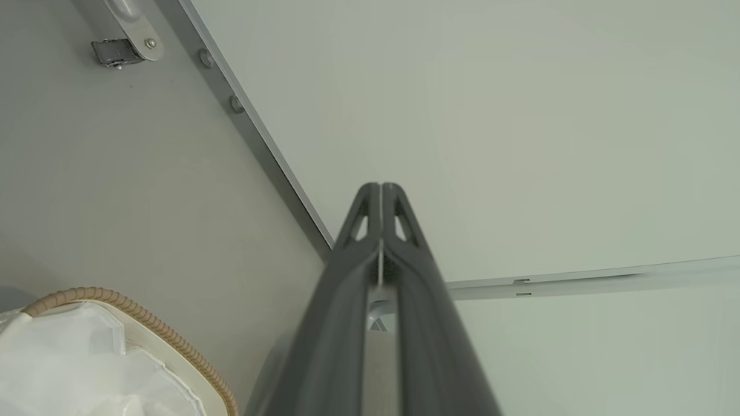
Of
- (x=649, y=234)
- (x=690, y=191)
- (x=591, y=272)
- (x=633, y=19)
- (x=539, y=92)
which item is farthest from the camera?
(x=591, y=272)

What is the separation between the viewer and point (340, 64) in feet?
1.841

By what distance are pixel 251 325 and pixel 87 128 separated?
42.9 cm

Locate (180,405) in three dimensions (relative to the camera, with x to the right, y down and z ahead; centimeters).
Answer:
(-22.5, 23.5, 44.2)

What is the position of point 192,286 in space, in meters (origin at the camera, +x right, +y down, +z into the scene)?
(-0.283, 0.125, 0.586)

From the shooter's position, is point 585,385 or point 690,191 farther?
point 585,385

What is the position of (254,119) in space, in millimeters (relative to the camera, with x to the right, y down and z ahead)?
(-215, -168, 664)

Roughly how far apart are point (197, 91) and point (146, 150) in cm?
16.4

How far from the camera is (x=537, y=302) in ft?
2.890

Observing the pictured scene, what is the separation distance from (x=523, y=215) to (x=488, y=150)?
171 millimetres

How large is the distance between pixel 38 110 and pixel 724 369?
151.6 cm

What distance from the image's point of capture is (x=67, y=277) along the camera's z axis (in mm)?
423

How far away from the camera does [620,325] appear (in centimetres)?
87.8

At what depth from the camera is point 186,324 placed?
0.569 metres

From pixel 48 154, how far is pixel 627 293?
1.062m

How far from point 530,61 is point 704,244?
1.718ft

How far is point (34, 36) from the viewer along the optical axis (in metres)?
0.404

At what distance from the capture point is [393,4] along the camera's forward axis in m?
0.485

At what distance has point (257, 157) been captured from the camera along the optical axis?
772 millimetres

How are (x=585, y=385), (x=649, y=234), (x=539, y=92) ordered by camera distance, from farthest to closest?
(x=585, y=385), (x=649, y=234), (x=539, y=92)

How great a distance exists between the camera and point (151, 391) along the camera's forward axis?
429 mm

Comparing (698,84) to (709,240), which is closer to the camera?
(698,84)

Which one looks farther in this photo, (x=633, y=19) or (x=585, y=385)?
(x=585, y=385)
